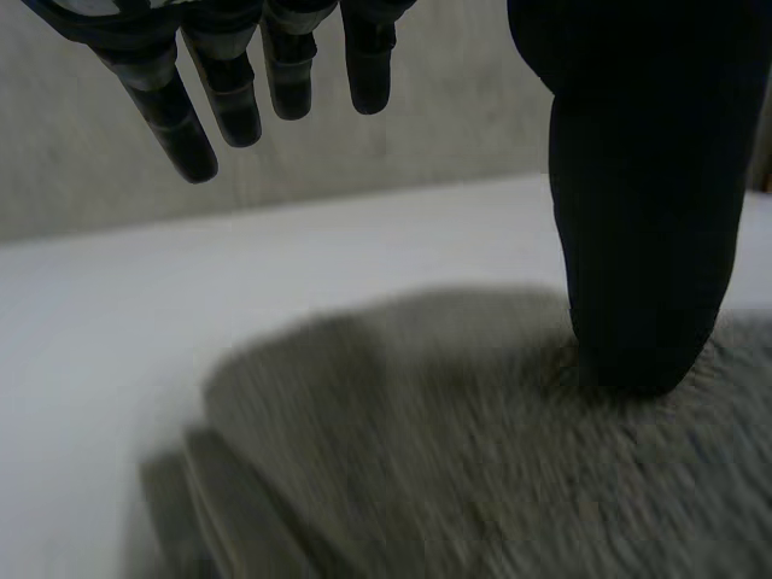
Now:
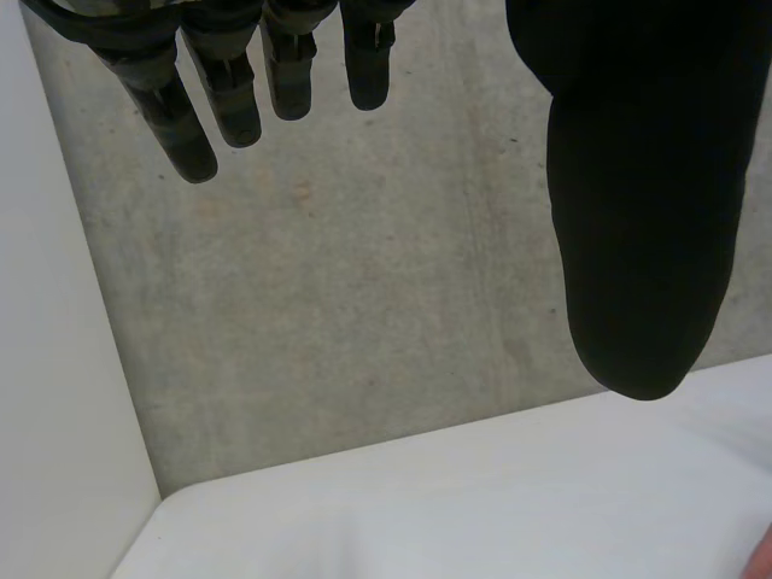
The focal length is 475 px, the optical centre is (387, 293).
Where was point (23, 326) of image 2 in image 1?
out of view
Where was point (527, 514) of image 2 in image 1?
[215, 279]
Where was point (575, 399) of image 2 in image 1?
[324, 203]
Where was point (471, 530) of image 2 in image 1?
[138, 296]
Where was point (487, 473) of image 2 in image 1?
[191, 253]
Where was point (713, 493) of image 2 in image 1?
[418, 254]
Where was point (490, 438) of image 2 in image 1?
[212, 229]
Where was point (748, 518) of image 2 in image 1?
[440, 266]
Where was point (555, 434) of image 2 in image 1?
[286, 224]
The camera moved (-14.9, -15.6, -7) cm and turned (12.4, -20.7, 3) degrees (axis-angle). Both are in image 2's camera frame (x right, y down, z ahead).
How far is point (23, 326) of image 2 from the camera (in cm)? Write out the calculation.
Match in image 1: out of view, so can't triangulate
Depth by eye ≈ 52.4 cm
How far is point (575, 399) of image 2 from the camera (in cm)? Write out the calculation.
Match in image 1: (324, 203)
Lens distortion: small
With the camera's turn undone = (324, 203) rotated by (-12.4, 20.7, -3) degrees = (496, 306)
Shift in y = 306 − 399 = -93 px
Pixels from centre = 306 − 293 = 13 px
Depth = (focal length × move down − pixels from centre × move ahead) / shift = (475 × (-15.6) − 13 × (-7)) / (-93) = (-7410 − (-91)) / (-93) = -7319 / (-93) = 78.7 cm
